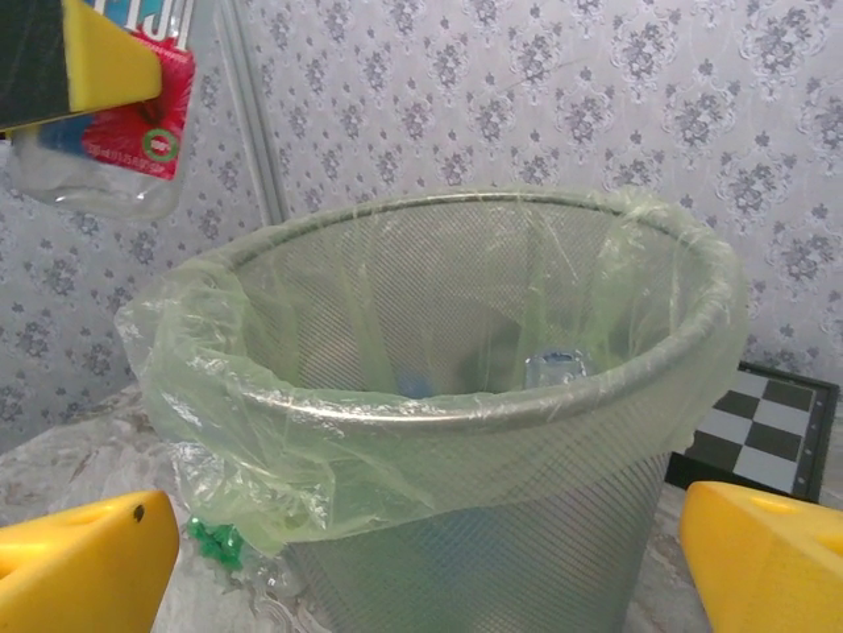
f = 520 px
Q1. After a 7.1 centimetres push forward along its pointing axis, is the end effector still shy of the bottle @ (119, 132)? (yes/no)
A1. Yes.

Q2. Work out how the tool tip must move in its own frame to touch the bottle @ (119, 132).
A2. Left 11.6 centimetres, up 5.3 centimetres and forward 13.6 centimetres.

